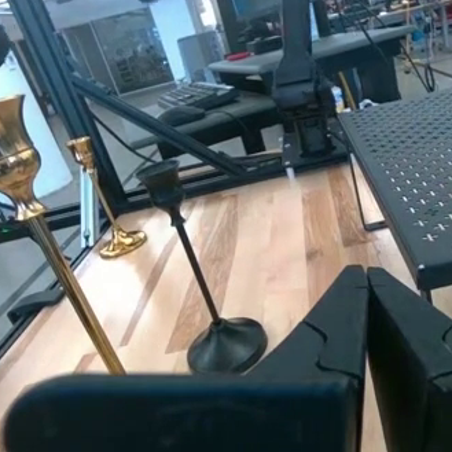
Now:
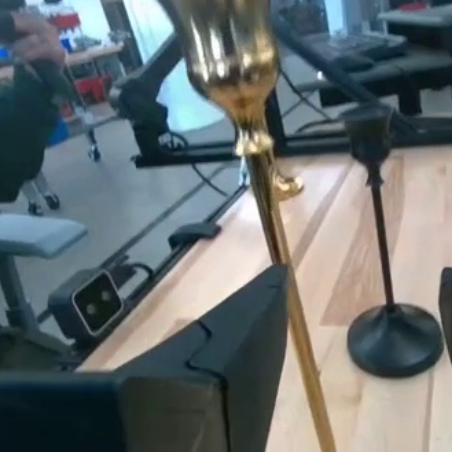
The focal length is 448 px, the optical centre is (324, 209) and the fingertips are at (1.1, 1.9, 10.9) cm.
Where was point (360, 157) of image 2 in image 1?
[160, 204]
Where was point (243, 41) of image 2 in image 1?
[7, 149]
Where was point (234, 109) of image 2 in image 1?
[10, 190]
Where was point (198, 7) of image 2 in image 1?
out of view
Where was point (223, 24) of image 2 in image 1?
out of view
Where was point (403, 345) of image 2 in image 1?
[234, 350]
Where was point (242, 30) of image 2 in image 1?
[5, 144]
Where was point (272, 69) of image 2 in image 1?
[33, 160]
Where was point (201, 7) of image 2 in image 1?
out of view
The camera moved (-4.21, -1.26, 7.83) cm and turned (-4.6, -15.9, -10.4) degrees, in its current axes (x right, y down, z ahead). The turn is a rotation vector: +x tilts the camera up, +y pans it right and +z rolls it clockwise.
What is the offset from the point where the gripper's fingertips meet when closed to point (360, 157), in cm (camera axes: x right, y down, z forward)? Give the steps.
Same point in image 1: (160, 204)
Lens distortion: small
Without the rotation = (160, 204) rotated by (4.6, 15.9, 10.4) degrees = (296, 152)
Disparity in x = 296 - 360 = -64 px
Pixels from centre = 296 - 324 = -28 px
Depth = (focal length · move right - pixels from centre · move ahead) / disparity = (448 · (-4.21) - (-28) · 7.83) / (-64) = (-1886.08 - (-219.24)) / (-64) = -1666.84 / (-64) = 26.0 cm
Right of the camera = (x - centre x) · depth / focal length = (360 - 324) · 26.0 / 448 = 2.1 cm
Down from the camera = (y - centre y) · depth / focal length = (157 - 209) · 26.0 / 448 = -3.0 cm
Offset = (right, down, depth) - fingertips = (2.1, -3.0, 26.0) - (1.1, 1.9, 10.9) = (1.0, -4.9, 15.1) cm
Between the fingers? no
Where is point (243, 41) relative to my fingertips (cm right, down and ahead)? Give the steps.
Same point in image 1: (7, 149)
Lens distortion: too large to triangulate
Depth by eye ≈ 10.5 cm
Right of the camera = (x - centre x) · depth / focal length = (243 - 324) · 10.5 / 448 = -1.9 cm
Down from the camera = (y - centre y) · depth / focal length = (41 - 209) · 10.5 / 448 = -3.9 cm
Offset = (right, down, depth) - fingertips = (-1.9, -3.9, 10.5) - (1.1, 1.9, 10.9) = (-3.0, -5.8, -0.4) cm
Between the fingers? no
